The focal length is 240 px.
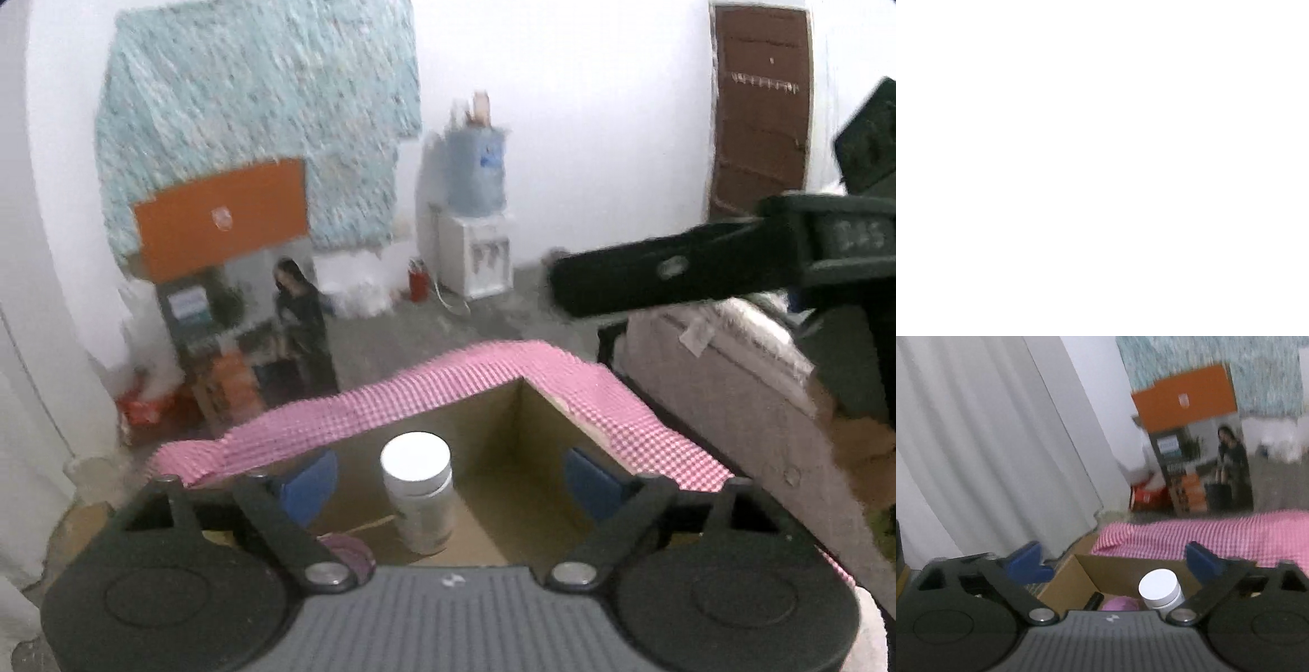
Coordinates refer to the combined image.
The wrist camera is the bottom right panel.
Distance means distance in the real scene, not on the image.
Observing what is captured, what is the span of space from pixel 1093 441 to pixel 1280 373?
129.7cm

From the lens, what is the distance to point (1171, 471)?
4.086ft

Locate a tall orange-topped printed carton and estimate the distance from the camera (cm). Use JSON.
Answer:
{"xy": [1199, 445], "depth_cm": 110.6}

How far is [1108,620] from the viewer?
0.058 m

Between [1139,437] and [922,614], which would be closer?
[922,614]

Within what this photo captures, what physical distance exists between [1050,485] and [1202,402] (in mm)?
957

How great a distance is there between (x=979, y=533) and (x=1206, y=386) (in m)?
1.317

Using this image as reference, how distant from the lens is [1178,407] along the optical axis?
3.407 feet

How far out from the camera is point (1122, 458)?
66.05 inches

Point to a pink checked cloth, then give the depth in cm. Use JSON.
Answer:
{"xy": [1254, 535], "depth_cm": 41.7}

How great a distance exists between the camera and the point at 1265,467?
54.93 inches

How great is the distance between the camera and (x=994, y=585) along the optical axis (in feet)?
0.235

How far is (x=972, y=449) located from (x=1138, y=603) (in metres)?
1.081

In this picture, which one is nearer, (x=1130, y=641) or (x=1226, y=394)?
(x=1130, y=641)

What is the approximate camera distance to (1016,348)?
3.828 feet

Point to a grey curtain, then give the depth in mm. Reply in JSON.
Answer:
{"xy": [964, 420], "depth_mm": 1038}

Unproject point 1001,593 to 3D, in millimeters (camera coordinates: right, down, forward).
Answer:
(-32, 28, 68)

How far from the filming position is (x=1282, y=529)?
0.392 m

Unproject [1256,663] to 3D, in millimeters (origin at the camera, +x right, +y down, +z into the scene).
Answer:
(33, 36, 37)

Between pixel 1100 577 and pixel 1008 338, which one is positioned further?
pixel 1008 338
